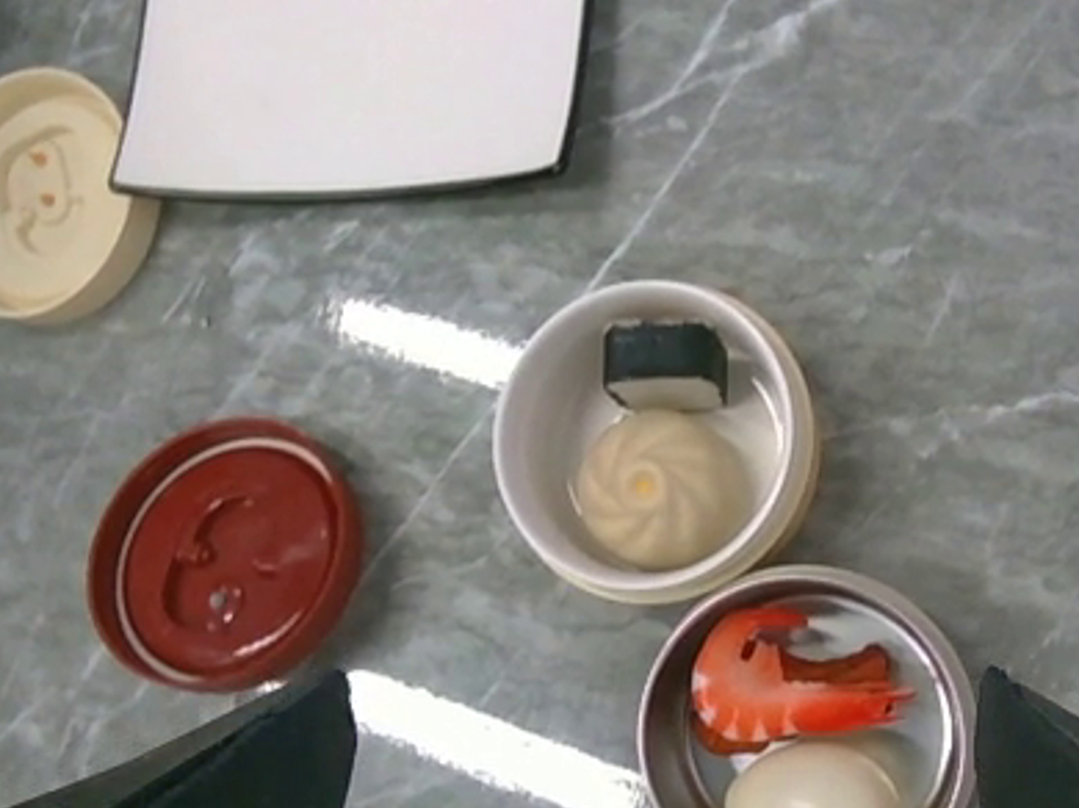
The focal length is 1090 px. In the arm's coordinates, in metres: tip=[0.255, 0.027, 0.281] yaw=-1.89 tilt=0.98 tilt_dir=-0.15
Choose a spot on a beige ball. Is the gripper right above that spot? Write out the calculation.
Beige ball: at (657, 482)
Spot straight below the gripper: (855, 670)
Gap right in the picture ≈ -0.067 m
Gap up in the picture ≈ 0.066 m
Picture right, in the arm's axes = (cos(yaw), sin(yaw)) = (cos(-1.89), sin(-1.89)) = (-0.314, -0.949)
Picture up, in the arm's axes = (-sin(yaw), cos(yaw)) = (0.949, -0.314)
Move = gap right · picture right + gap up · picture up = -0.067 · (-0.314, -0.949) + 0.066 · (0.949, -0.314) = (0.084, 0.043) m
Goal = tip + move = (0.255, 0.027) + (0.084, 0.043) = (0.339, 0.070) m
Length of the move = √(0.084² + 0.043²) = 0.094 m
Lined up (within 0.02 m)? 0.094 ≥ 0.02, so no
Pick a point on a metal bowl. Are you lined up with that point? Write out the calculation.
Metal bowl: at (670, 765)
Spot straight below the gripper: (855, 670)
Gap right in the picture ≈ -0.069 m
Gap up in the picture ≈ -0.034 m
Picture right, in the arm's axes = (cos(yaw), sin(yaw)) = (cos(-1.89), sin(-1.89)) = (-0.314, -0.949)
Picture up, in the arm's axes = (-sin(yaw), cos(yaw)) = (0.949, -0.314)
Move = gap right · picture right + gap up · picture up = -0.069 · (-0.314, -0.949) + (-0.034) · (0.949, -0.314) = (-0.011, 0.076) m
Goal = tip + move = (0.255, 0.027) + (-0.011, 0.076) = (0.244, 0.103) m
Length of the move = √((-0.011)² + 0.076²) = 0.077 m
Lined up (within 0.02 m)? 0.077 ≥ 0.02, so no
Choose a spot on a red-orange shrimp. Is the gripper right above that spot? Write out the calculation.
Red-orange shrimp: at (787, 682)
Spot straight below the gripper: (855, 670)
Gap right in the picture ≈ -0.023 m
Gap up in the picture ≈ -0.004 m
Picture right, in the arm's axes = (cos(yaw), sin(yaw)) = (cos(-1.89), sin(-1.89)) = (-0.314, -0.949)
Picture up, in the arm's axes = (-sin(yaw), cos(yaw)) = (0.949, -0.314)
Move = gap right · picture right + gap up · picture up = -0.023 · (-0.314, -0.949) + (-0.004) · (0.949, -0.314) = (0.003, 0.023) m
Goal = tip + move = (0.255, 0.027) + (0.003, 0.023) = (0.258, 0.050) m
Length of the move = √(0.003² + 0.023²) = 0.023 m
Lined up (within 0.02 m)? 0.023 ≥ 0.02, so no
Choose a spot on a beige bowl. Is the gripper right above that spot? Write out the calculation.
Beige bowl: at (524, 444)
Spot straight below the gripper: (855, 670)
Gap right in the picture ≈ -0.120 m
Gap up in the picture ≈ 0.083 m
Picture right, in the arm's axes = (cos(yaw), sin(yaw)) = (cos(-1.89), sin(-1.89)) = (-0.314, -0.949)
Picture up, in the arm's axes = (-sin(yaw), cos(yaw)) = (0.949, -0.314)
Move = gap right · picture right + gap up · picture up = -0.120 · (-0.314, -0.949) + 0.083 · (0.949, -0.314) = (0.116, 0.088) m
Goal = tip + move = (0.255, 0.027) + (0.116, 0.088) = (0.371, 0.115) m
Length of the move = √(0.116² + 0.088²) = 0.146 m
Lined up (within 0.02 m)? 0.146 ≥ 0.02, so no
